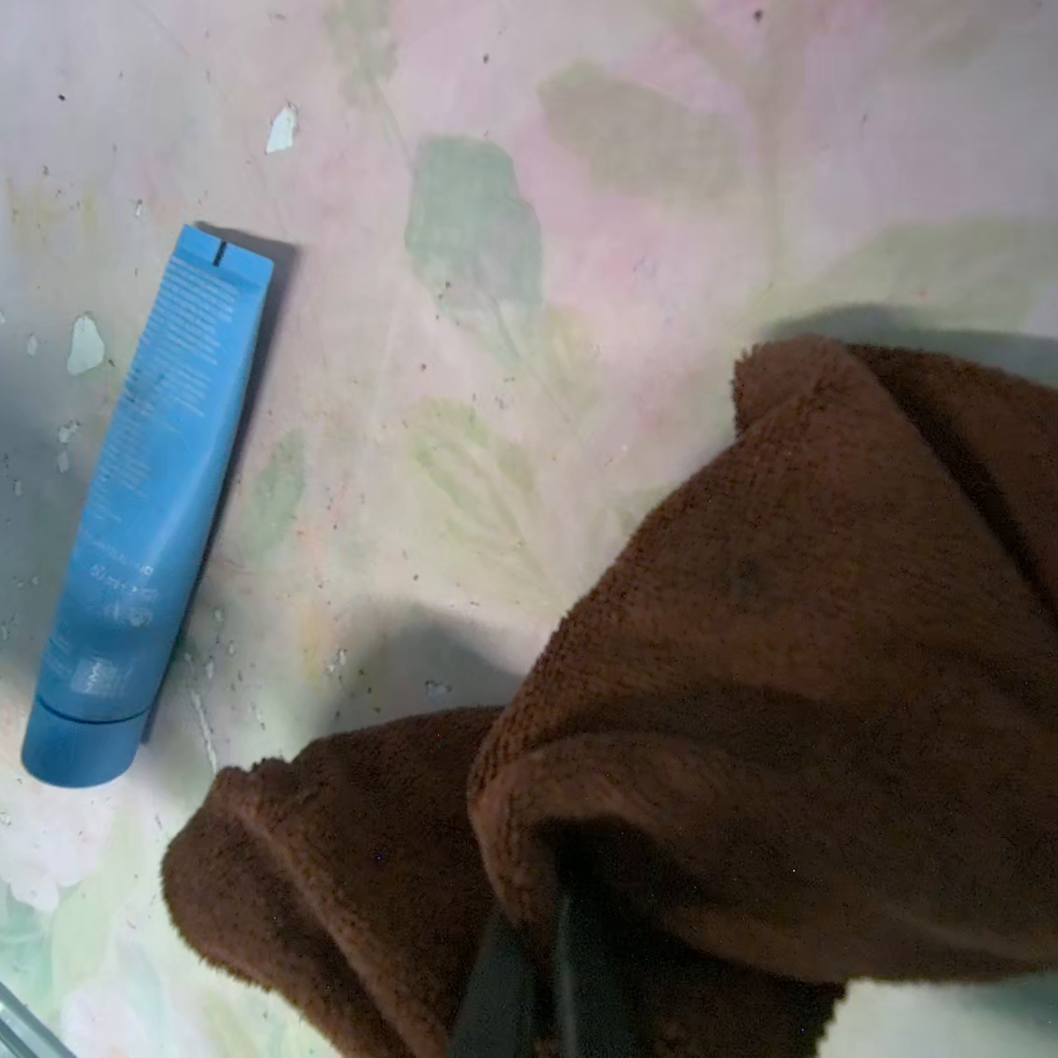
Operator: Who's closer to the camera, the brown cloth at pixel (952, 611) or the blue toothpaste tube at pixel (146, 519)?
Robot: The brown cloth, it seems.
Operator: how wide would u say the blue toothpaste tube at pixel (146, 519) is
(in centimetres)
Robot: 3.5 centimetres or so.
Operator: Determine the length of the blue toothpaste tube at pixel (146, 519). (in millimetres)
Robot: 157 millimetres end to end.
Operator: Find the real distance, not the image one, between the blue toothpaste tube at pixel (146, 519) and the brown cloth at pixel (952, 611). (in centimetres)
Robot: Estimated: 18.1 centimetres.
